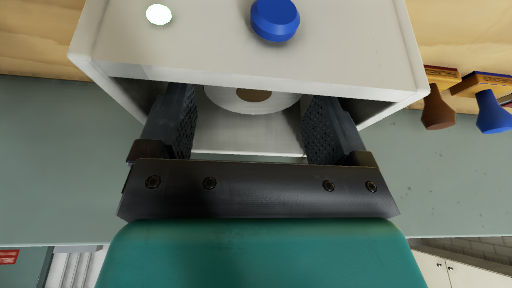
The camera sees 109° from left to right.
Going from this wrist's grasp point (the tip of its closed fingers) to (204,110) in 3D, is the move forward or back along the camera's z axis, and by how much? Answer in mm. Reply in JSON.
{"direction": "forward", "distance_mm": 48}

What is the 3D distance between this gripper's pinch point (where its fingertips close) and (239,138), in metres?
0.053

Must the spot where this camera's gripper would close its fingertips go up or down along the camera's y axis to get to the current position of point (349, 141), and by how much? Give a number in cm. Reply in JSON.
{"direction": "down", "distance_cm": 2.8}

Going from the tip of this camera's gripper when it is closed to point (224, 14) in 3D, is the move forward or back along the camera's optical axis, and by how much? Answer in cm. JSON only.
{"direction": "back", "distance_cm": 5.9}

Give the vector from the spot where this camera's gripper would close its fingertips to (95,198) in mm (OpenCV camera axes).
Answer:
(-181, 91, 83)

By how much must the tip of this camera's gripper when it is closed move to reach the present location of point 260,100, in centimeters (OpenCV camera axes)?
(0.5, -0.3, 0.9)

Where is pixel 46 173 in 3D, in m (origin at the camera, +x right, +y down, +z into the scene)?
(-0.238, 0.034, 0.211)

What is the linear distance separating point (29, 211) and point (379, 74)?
0.332 m

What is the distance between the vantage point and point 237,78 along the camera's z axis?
0.065 metres

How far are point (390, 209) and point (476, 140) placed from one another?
0.410 meters

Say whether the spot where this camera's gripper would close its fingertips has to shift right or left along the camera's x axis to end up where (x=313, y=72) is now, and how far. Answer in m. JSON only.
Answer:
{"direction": "right", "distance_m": 0.022}

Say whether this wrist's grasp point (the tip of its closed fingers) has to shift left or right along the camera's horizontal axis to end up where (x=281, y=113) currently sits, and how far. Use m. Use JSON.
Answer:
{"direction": "right", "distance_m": 0.027}

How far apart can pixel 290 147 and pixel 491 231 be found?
1.139ft

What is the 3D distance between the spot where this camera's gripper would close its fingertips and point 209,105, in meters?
0.067

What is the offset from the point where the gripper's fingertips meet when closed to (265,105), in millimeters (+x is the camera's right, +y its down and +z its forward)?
(9, -1, 17)

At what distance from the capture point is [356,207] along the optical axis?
6.6 centimetres

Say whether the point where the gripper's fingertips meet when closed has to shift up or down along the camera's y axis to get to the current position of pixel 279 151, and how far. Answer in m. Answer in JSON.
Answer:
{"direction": "down", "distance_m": 0.036}

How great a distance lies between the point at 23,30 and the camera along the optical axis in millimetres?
175

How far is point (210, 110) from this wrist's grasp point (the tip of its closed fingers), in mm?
65

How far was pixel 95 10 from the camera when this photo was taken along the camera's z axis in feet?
0.202
